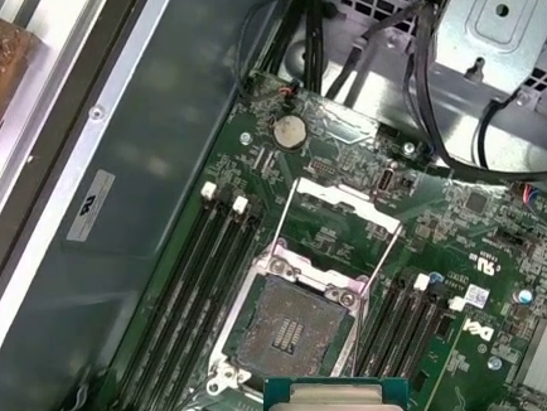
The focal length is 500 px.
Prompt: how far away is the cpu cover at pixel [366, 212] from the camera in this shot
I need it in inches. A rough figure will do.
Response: 12in from the camera.

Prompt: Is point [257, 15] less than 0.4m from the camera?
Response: Yes.

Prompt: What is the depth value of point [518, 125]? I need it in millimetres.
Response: Depth: 320mm.

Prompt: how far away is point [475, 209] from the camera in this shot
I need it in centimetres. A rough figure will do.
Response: Approximately 30cm.

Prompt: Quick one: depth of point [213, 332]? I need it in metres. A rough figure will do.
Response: 0.30m from the camera.

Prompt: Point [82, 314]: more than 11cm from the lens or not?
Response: Yes.

